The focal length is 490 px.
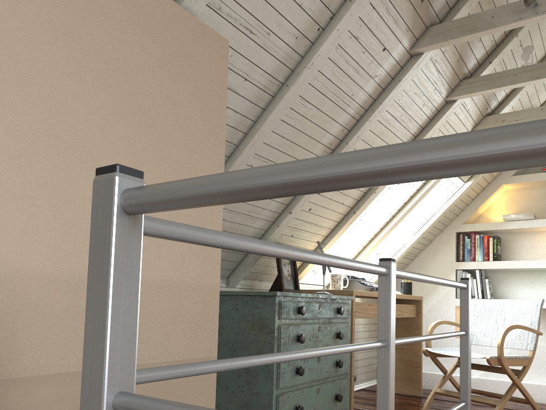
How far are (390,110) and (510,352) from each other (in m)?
2.51

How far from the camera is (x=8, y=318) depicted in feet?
3.11

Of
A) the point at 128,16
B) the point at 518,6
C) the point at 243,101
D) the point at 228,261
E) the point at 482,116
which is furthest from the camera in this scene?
the point at 482,116

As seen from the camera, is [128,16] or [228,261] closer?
[128,16]

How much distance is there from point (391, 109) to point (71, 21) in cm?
177

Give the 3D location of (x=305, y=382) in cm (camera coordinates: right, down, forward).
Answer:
(16, 86, 228)

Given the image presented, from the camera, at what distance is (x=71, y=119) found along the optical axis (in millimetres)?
1126

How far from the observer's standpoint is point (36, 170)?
104cm

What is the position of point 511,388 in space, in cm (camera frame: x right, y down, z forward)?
(139, 107, 273)

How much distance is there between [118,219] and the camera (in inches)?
16.2

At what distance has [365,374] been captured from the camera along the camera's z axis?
4.18 meters

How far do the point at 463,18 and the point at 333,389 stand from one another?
6.13ft

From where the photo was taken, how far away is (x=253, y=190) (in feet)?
1.11

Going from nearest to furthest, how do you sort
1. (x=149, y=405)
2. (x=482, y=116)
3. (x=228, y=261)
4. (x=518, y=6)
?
(x=149, y=405), (x=518, y=6), (x=228, y=261), (x=482, y=116)

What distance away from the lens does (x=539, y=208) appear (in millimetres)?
4166

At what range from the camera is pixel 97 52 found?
3.96 ft

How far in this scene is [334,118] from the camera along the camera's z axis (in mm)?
2340

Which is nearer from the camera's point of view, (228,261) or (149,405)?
(149,405)

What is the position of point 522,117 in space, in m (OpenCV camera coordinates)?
(1.56, -0.54, 3.13)

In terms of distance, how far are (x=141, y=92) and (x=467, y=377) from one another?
4.67 ft

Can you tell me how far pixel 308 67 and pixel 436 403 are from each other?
2739 millimetres

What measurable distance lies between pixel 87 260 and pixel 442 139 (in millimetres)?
1001
